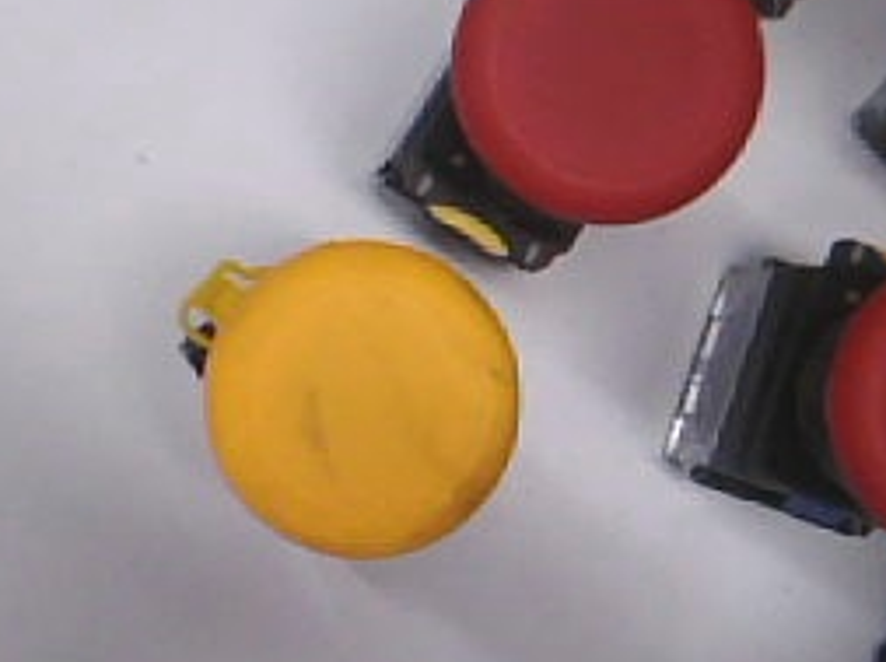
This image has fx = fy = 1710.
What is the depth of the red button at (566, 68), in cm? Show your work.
Actual span ≈ 3.7 cm
Edges: (453, 68), (761, 68)
Span in the image = 761 - 453 = 308 px
Distance from the camera = focal length * actual span / span in the image = 1710 * 3.7 / 308 = 20.5 cm
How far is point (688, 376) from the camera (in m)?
0.281
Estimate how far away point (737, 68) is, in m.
0.207
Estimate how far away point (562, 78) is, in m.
0.205
